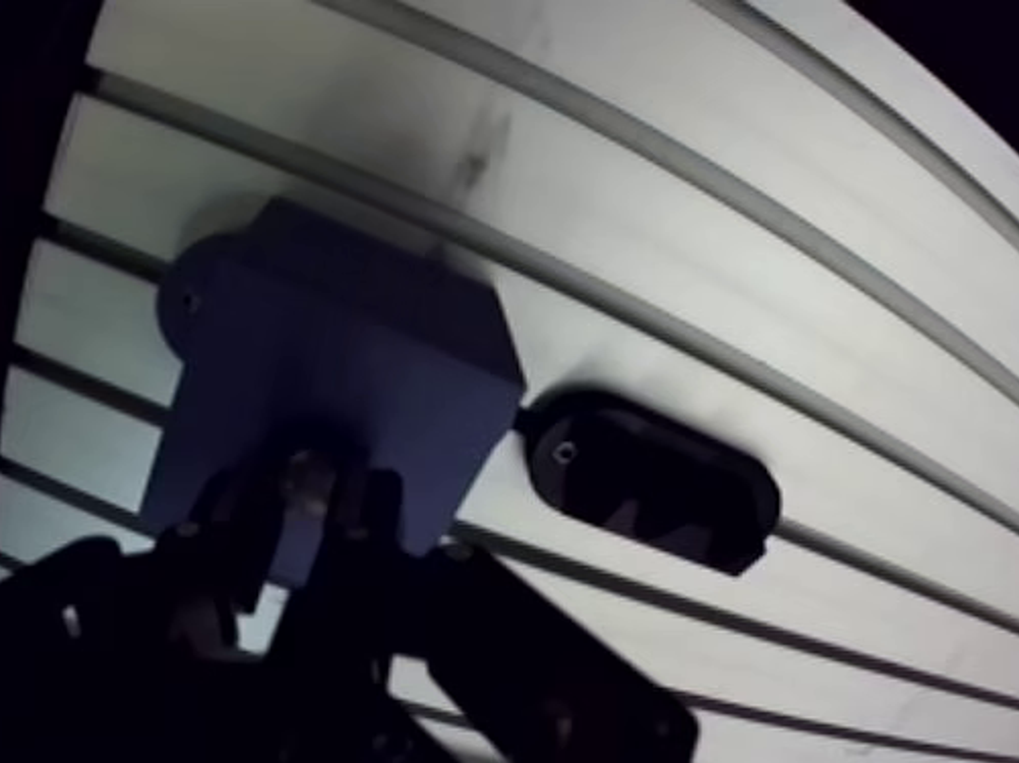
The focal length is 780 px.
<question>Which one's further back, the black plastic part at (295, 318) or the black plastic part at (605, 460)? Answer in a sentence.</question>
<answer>Of the black plastic part at (295, 318) and the black plastic part at (605, 460), the more remote from the camera is the black plastic part at (605, 460).</answer>
